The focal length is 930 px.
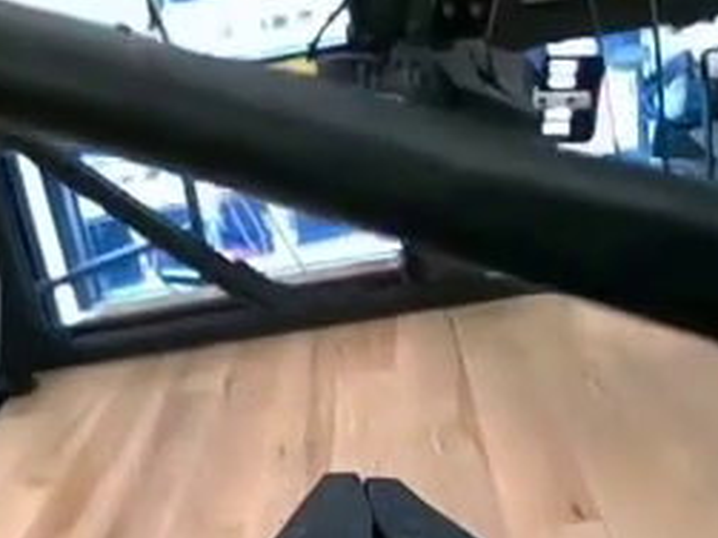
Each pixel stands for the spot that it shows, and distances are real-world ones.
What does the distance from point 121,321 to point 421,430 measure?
13.96 inches

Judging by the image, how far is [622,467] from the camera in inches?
18.65

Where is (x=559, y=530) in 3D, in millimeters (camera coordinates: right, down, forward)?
(92, 122, 428)

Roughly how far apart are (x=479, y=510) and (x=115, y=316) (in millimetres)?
449

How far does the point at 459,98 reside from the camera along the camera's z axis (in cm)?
54.4

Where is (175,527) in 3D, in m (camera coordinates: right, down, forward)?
(-0.100, 0.141, 0.485)

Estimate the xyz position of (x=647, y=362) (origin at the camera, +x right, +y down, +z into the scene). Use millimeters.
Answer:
(179, 60, 593)

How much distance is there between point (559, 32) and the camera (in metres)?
1.127

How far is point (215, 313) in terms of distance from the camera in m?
0.788

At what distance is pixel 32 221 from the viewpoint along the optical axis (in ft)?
2.461

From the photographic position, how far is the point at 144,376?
0.730m

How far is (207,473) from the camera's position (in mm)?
542

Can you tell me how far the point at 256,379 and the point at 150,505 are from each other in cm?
17.9

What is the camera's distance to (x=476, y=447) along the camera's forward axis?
0.520 m

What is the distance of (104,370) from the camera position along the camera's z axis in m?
0.763

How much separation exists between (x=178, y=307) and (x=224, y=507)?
0.333m
